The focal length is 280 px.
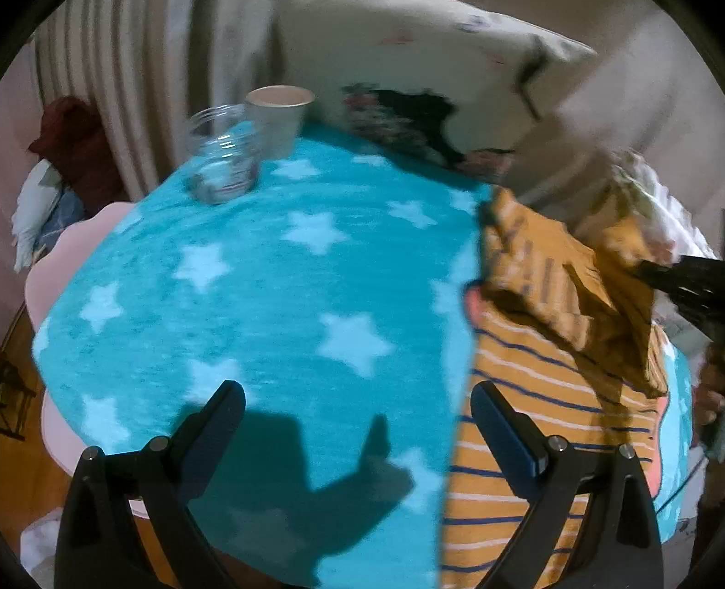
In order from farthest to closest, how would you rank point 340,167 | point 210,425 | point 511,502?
point 340,167
point 511,502
point 210,425

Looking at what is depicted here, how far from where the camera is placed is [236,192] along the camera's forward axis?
0.257m

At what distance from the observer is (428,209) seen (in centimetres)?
32.1

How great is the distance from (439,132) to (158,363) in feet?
1.258

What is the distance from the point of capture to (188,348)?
0.184m

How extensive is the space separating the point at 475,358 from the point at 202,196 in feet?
1.014

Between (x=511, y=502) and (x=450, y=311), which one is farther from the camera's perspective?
(x=450, y=311)

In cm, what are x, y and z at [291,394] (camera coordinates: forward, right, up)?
(18.7, -5.0, -7.1)

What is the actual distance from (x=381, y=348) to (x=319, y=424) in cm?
7.6

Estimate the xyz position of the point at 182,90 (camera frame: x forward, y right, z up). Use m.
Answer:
(0.326, -0.318, 0.369)

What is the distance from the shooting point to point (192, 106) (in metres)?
0.371

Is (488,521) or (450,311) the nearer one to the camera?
(488,521)

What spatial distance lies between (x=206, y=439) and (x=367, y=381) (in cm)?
14.4

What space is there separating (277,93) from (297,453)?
38.7 centimetres

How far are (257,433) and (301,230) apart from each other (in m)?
0.185

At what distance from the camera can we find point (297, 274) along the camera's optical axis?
238mm

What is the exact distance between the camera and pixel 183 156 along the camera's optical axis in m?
0.442

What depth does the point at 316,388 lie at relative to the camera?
0.193 meters

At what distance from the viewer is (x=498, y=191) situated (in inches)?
11.79

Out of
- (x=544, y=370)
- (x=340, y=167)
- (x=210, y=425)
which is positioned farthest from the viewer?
(x=340, y=167)

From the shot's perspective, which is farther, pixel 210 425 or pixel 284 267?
pixel 284 267

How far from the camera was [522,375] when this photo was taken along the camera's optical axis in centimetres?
22.3

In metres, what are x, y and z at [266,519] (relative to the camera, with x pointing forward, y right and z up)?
(0.135, -0.063, -0.149)
